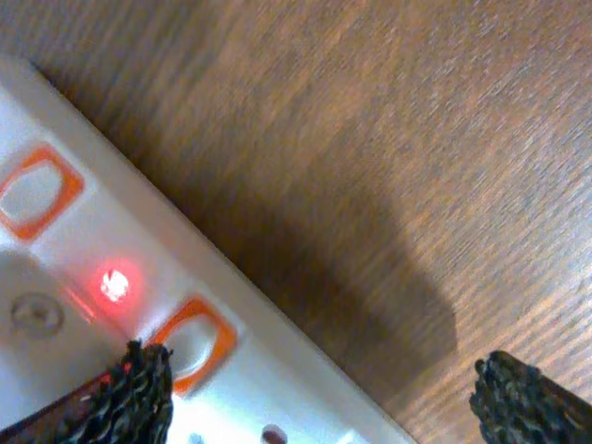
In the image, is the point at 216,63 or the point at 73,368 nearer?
the point at 73,368

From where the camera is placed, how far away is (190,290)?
4.04 inches

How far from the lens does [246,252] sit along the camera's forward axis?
11.9cm

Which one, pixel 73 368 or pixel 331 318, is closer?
pixel 73 368

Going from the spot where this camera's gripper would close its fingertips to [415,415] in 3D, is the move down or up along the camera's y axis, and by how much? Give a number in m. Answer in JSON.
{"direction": "down", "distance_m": 0.022}

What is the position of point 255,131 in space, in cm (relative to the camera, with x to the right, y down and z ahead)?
(-1.1, -2.5, 11.1)

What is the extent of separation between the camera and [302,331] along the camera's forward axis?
0.119 metres

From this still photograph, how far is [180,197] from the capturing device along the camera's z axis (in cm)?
12.2

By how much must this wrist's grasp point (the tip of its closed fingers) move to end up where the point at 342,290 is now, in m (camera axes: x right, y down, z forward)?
(0.005, -0.015, 0.018)

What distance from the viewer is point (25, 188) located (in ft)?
0.344

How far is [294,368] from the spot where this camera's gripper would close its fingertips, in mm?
12

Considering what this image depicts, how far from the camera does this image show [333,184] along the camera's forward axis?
0.107 meters

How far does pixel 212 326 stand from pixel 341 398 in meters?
0.039

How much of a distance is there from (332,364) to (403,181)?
0.185ft

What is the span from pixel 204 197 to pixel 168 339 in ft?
0.133

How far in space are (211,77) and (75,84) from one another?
0.045 m

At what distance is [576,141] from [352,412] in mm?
87

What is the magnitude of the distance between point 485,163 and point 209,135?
7.4cm

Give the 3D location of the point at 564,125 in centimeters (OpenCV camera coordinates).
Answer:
(6.2, -2.3, 8.8)

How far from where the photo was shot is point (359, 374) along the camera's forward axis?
11.7cm

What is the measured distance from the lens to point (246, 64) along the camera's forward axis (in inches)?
4.24

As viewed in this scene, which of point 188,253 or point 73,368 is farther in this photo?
point 188,253

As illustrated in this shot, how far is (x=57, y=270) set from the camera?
10.1 cm

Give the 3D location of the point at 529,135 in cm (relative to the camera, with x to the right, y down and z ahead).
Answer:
(5.6, -2.1, 9.0)

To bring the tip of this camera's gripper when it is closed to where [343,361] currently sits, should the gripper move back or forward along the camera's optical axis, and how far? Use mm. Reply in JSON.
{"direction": "forward", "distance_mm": 23}
